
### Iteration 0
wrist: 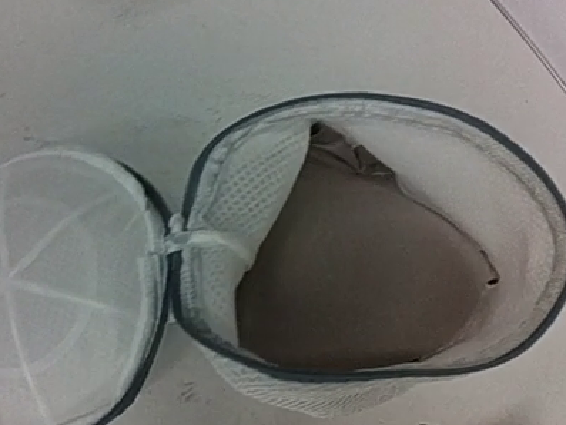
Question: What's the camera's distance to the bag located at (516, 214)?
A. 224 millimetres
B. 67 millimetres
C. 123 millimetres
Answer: A. 224 millimetres

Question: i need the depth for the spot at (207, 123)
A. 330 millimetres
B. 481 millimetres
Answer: A. 330 millimetres

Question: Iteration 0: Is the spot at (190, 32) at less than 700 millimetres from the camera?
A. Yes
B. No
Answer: A. Yes

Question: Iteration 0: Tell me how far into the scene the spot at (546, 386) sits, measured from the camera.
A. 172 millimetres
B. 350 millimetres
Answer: B. 350 millimetres


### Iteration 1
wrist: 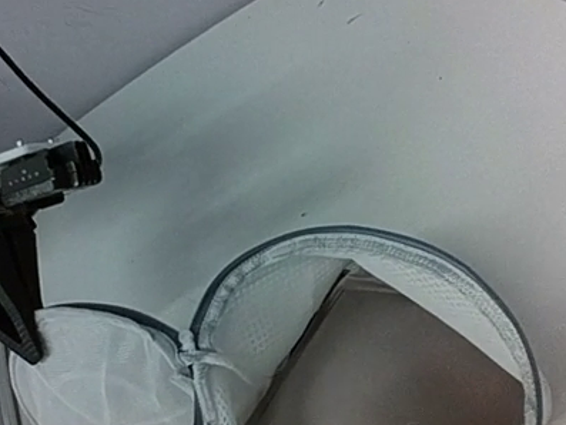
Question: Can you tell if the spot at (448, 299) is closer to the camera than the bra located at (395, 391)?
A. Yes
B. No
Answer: A. Yes

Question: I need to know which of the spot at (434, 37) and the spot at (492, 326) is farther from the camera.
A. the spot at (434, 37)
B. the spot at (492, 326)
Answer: A. the spot at (434, 37)

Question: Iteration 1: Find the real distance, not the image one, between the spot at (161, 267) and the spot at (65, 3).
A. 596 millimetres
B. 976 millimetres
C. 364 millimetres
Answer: C. 364 millimetres

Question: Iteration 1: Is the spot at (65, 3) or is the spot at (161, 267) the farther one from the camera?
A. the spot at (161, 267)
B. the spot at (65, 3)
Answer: B. the spot at (65, 3)


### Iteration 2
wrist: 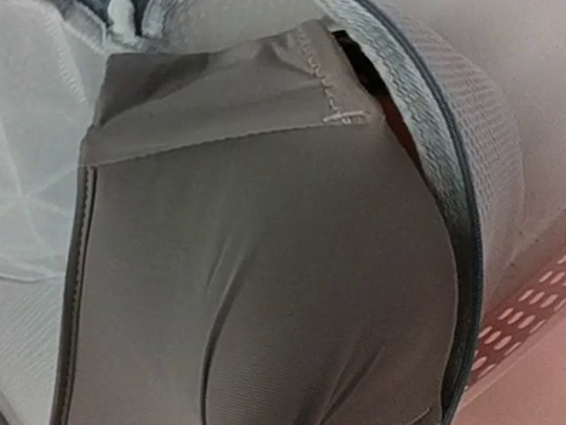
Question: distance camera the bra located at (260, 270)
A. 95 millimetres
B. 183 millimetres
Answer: A. 95 millimetres


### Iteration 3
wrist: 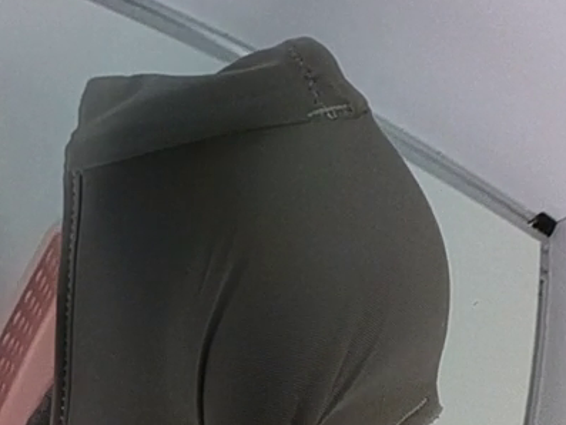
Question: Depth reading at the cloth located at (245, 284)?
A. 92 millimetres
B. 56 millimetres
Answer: A. 92 millimetres

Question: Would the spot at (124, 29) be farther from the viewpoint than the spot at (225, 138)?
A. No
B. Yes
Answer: B. Yes

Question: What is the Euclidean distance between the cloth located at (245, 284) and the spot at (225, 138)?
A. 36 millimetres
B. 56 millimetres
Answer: A. 36 millimetres

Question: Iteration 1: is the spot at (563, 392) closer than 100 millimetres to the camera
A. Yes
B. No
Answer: B. No


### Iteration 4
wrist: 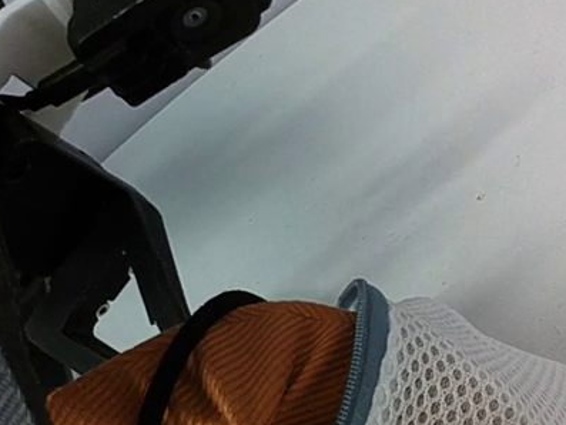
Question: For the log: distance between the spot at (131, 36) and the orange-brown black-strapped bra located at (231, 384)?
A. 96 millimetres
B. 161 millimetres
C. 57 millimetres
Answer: A. 96 millimetres

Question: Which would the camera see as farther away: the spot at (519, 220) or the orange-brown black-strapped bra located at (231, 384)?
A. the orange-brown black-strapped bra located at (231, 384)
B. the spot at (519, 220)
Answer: B. the spot at (519, 220)

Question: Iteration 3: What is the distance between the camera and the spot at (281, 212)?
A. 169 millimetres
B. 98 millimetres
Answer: B. 98 millimetres

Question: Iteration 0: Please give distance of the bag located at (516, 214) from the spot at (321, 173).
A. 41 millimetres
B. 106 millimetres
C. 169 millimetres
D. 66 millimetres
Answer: B. 106 millimetres

